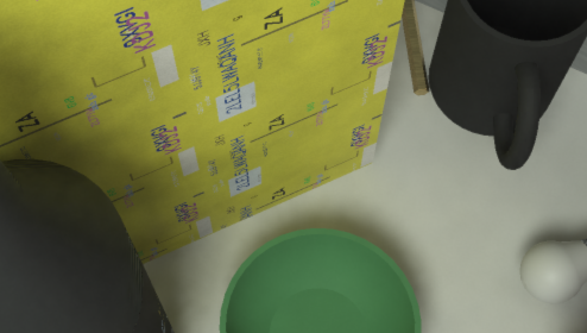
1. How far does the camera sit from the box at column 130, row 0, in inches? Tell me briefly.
The depth is 12.6 in.
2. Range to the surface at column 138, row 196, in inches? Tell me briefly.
Roughly 18.3 in.
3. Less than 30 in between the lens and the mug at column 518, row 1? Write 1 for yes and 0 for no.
1
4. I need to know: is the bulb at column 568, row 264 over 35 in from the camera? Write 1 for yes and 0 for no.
0
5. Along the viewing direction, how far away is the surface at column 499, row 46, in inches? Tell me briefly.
Roughly 19.1 in from the viewpoint.
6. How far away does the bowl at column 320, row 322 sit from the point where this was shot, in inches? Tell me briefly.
Depth: 21.1 in.
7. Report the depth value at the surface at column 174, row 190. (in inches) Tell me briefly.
Estimated at 18.8 in.
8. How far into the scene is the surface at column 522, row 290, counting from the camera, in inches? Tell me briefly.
21.5 in from the camera.
